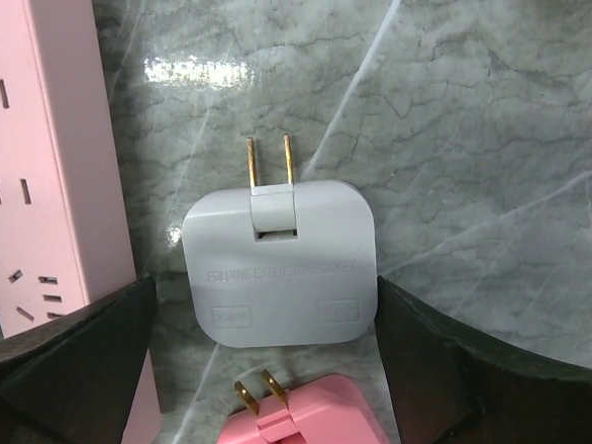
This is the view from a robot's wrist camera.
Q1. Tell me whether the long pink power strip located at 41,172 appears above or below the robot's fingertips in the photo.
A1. The long pink power strip located at 41,172 appears above the robot's fingertips in the photo.

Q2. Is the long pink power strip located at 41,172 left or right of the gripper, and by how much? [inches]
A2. 2.5 inches left, roughly.

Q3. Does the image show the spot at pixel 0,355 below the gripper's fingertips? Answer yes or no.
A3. Yes.

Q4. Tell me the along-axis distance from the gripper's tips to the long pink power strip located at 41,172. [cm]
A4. 0.7 centimetres ahead.

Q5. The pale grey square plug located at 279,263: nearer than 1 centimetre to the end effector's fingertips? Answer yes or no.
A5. no

